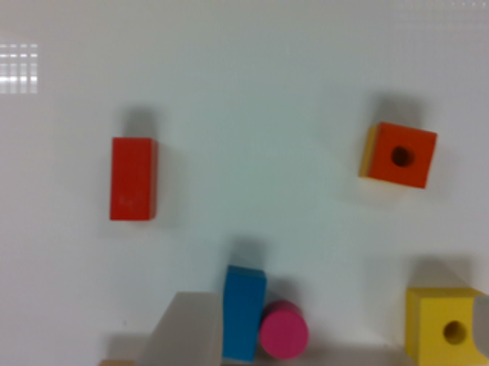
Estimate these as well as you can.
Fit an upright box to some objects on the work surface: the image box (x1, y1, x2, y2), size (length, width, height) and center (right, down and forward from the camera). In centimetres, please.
pink cylinder: [260, 300, 309, 360]; [3.6, 3.4, 2.6]; [2.9, 10.6, 34.7] cm
orange block with hole: [359, 122, 437, 188]; [4.3, 4.0, 3.0]; [10.9, -2.0, 34.2] cm

